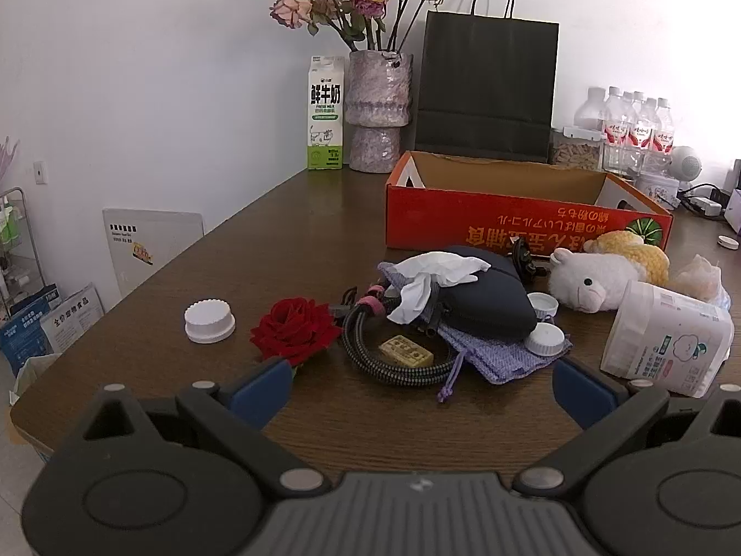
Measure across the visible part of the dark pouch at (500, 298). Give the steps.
Real span ~ 6.0 cm
Edge pixels: (452, 286), (533, 307)
Span in pixels = sqrt((533 - 452)**2 + (307 - 286)**2) = 84 px
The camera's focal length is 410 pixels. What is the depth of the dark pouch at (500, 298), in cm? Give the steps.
Depth = focal length * real span / span in pixels = 410 * 6.0 / 84 = 29.3 cm
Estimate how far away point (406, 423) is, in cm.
22.0
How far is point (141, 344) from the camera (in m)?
0.256
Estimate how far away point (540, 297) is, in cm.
34.0
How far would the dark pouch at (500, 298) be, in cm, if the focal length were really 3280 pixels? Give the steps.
Depth = focal length * real span / span in pixels = 3280 * 6.0 / 84 = 234.3 cm
